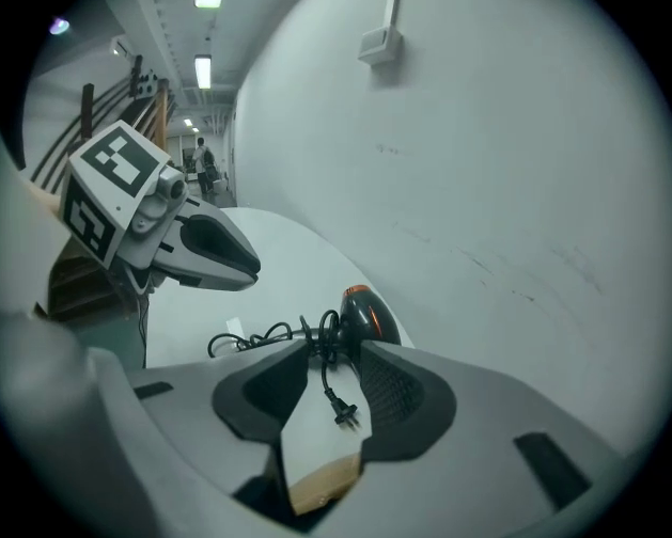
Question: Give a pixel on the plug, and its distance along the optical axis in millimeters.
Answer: (344, 415), 169 millimetres

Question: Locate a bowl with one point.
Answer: No bowl in this image.

